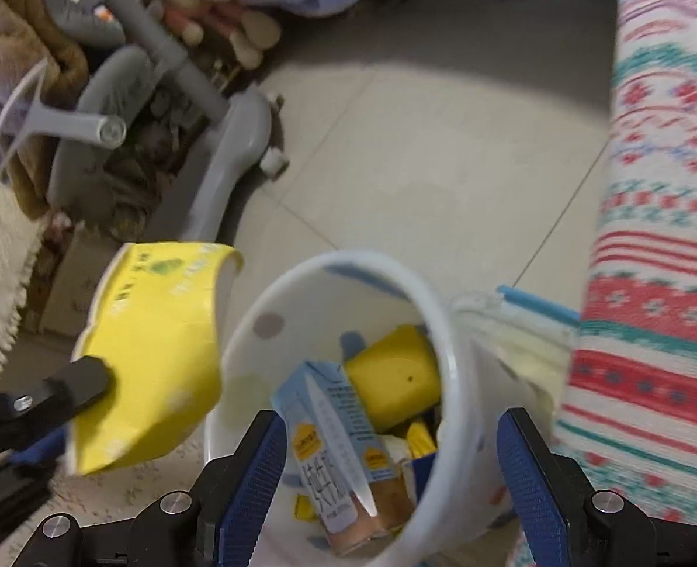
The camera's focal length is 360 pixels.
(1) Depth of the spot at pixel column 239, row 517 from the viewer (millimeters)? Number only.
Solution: 71
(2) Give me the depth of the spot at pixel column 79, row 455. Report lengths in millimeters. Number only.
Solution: 144
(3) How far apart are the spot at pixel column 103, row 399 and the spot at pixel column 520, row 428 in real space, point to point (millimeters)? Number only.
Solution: 174
